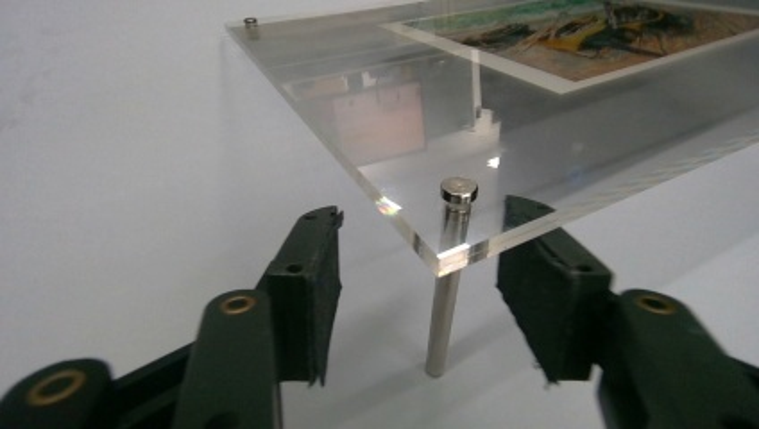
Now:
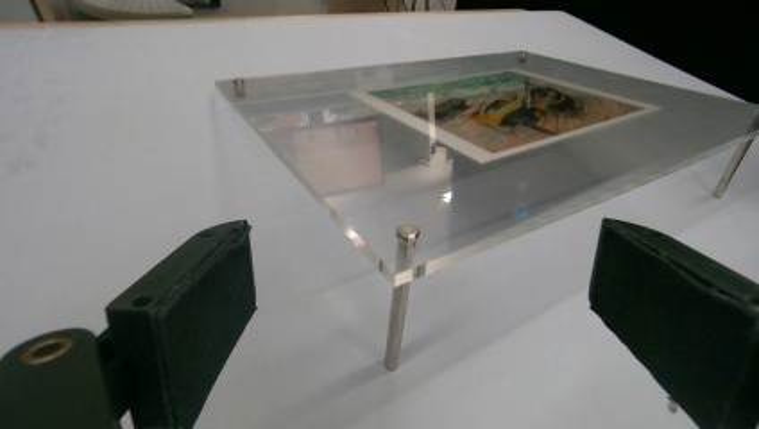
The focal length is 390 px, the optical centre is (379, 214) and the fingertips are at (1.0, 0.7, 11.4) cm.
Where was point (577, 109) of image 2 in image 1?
[685, 27]
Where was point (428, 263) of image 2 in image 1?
[491, 240]
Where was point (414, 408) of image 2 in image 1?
out of view
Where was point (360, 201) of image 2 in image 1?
[397, 169]
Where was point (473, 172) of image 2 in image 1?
[542, 116]
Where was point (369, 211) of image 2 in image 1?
[407, 180]
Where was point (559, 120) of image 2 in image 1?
[662, 40]
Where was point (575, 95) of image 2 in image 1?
[678, 12]
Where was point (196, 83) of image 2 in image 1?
[203, 25]
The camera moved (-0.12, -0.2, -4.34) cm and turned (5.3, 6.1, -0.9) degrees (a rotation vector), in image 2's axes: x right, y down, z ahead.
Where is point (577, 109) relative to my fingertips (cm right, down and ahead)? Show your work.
Same point in image 1: (685, 27)
Lens distortion: small
Without the rotation = (685, 27) rotated by (-5.3, -6.1, 0.9) degrees = (616, 85)
Parallax in x = 616 − 577 = 39 px
Pixels from centre = 616 − 379 = 237 px
Depth = (focal length × move right − pixels from centre × move ahead) / parallax = (390 × (-0.12) − 237 × (-4.34)) / 39 = (-46.8 − (-1028.58)) / 39 = 981.78 / 39 = 25.2 cm
Right of the camera ≈ 12.9 cm
Down from the camera ≈ -6.9 cm
From the fingertips = (right, down, depth) − fingertips = (12.9, -6.9, 25.2) − (1.0, 0.7, 11.4) = (11.9, -7.6, 13.8) cm
Between the fingers? no
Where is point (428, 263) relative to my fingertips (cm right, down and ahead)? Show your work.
Same point in image 1: (491, 240)
Lens distortion: small
Without the rotation = (491, 240) rotated by (-5.3, -6.1, 0.9) degrees = (447, 277)
Parallax in x = 447 − 428 = 19 px
Pixels from centre = 447 − 379 = 68 px
Depth = (focal length × move right − pixels from centre × move ahead) / parallax = (390 × (-0.12) − 68 × (-4.34)) / 19 = (-46.8 − (-295.12)) / 19 = 248.32 / 19 = 13.1 cm
Right of the camera = (x − centre x) × depth / focal length = (428 − 379) × 13.1 / 390 = 1.6 cm
Down from the camera = (y − centre y) × depth / focal length = (263 − 214) × 13.1 / 390 = 1.6 cm
From the fingertips = (right, down, depth) − fingertips = (1.6, 1.6, 13.1) − (1.0, 0.7, 11.4) = (0.6, 0.9, 1.7) cm
Between the fingers? maybe
